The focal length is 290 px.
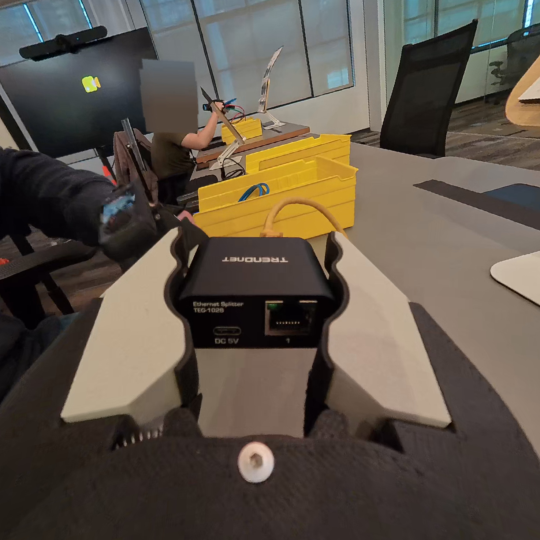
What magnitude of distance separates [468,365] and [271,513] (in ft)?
0.188

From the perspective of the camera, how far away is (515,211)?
1.550ft

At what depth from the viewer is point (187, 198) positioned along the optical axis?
2.790ft

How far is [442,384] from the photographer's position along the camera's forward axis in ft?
0.229

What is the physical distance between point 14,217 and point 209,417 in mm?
406

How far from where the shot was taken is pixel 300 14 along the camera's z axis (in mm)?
4330

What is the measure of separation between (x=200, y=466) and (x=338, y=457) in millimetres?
23

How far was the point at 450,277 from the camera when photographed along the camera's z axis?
0.370 m

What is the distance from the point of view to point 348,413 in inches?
2.79

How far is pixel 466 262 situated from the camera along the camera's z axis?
0.388 meters

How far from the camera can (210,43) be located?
4289mm

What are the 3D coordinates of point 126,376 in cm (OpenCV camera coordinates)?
(-3.3, 2.4, 6.7)

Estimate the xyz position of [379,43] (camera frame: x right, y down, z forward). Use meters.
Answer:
(1.592, -3.347, 4.325)

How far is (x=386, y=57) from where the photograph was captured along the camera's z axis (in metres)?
4.564

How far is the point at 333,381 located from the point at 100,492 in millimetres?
50

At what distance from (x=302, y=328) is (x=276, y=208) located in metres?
0.214

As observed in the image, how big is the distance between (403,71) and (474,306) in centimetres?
147.8

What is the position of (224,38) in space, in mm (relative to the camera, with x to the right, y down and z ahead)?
(-702, -3504, 4297)
